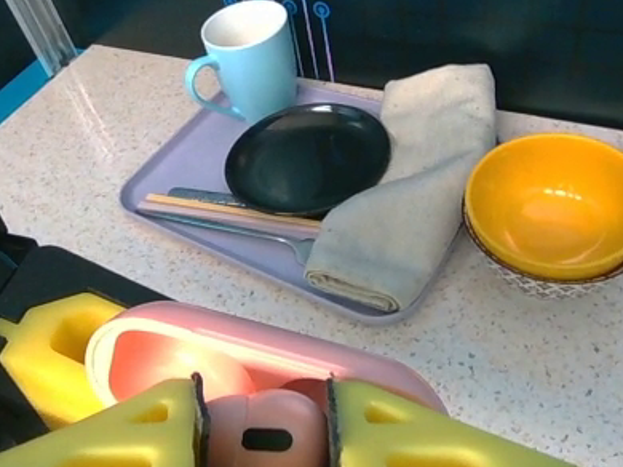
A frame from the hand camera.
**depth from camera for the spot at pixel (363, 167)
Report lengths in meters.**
0.545 m

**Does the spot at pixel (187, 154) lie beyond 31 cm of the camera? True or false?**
true

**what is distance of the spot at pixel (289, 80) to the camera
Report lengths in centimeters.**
60.4 cm

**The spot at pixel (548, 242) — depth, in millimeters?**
443 mm

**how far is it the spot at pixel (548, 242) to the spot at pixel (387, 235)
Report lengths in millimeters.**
109 mm

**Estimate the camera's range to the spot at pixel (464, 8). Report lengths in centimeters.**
53.9 cm

